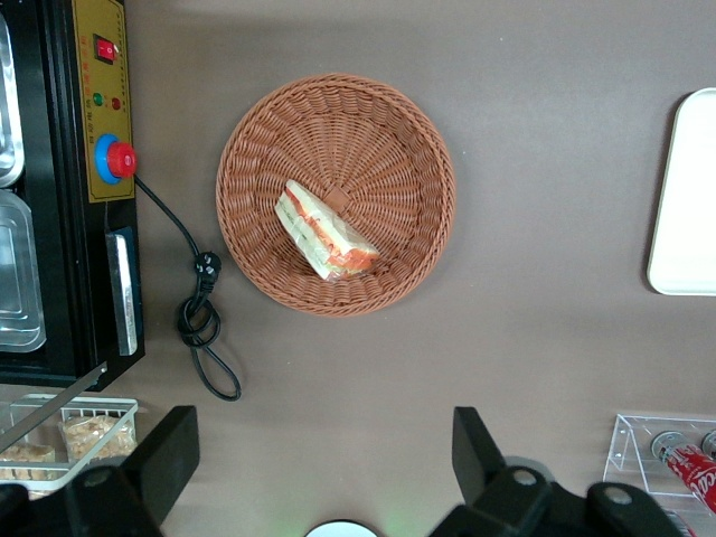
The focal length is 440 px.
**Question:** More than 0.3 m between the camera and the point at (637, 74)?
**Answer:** yes

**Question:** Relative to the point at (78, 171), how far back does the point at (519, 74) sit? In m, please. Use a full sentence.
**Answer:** Subtracting the depth of the point at (78, 171) from that of the point at (519, 74) gives 0.078 m.

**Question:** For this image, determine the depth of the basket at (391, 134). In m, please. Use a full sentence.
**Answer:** Along the camera's viewing axis, the basket at (391, 134) is 0.547 m out.

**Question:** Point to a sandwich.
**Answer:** (324, 233)

